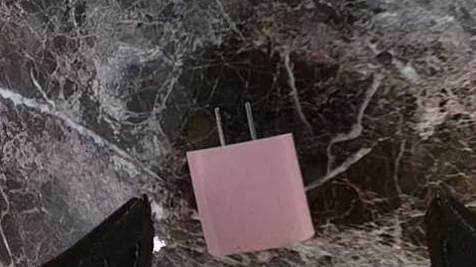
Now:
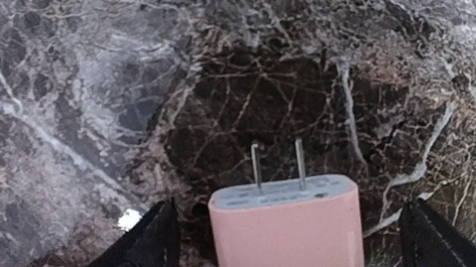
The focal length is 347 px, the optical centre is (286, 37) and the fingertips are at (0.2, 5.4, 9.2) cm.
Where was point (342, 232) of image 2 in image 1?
[282, 166]
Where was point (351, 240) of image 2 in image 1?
[291, 174]
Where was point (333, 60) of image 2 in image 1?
[276, 49]
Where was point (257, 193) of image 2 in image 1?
[222, 145]
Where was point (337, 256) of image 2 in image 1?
[281, 187]
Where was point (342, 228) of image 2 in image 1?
[282, 163]
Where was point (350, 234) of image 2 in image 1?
[289, 169]
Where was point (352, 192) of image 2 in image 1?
[286, 136]
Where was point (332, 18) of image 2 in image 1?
[274, 19]
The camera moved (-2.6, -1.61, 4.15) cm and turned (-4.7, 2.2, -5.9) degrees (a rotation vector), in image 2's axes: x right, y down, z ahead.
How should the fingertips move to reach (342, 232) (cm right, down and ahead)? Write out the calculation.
Match in image 1: (282, 166)
Lens distortion: too large to triangulate
Estimated depth ≈ 8.1 cm
Right of the camera ≈ 1.5 cm
Down from the camera ≈ 5.2 cm
Offset = (right, down, depth) - fingertips = (1.5, 5.2, 8.1) - (0.2, 5.4, 9.2) = (1.3, -0.2, -1.1) cm
Would closing now pinch that exact spot? yes
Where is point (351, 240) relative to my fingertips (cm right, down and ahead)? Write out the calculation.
Match in image 1: (291, 174)
Lens distortion: too large to triangulate
Estimated depth ≈ 8.1 cm
Right of the camera ≈ 1.8 cm
Down from the camera ≈ 5.5 cm
Offset = (right, down, depth) - fingertips = (1.8, 5.5, 8.1) - (0.2, 5.4, 9.2) = (1.6, 0.1, -1.1) cm
Would closing now pinch that exact spot? yes
